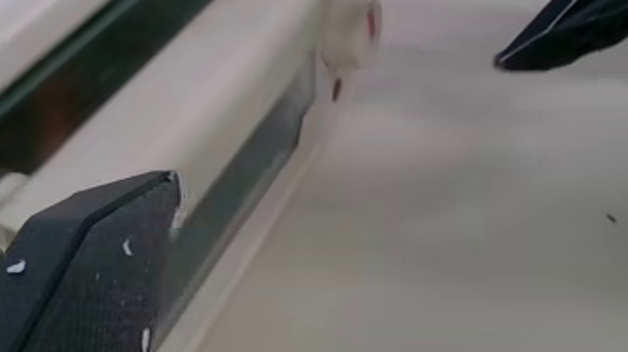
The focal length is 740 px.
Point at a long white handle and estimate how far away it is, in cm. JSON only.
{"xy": [186, 112], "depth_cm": 18.6}
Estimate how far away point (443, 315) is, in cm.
31.8
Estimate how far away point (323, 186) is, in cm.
37.5
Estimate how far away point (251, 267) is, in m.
0.338
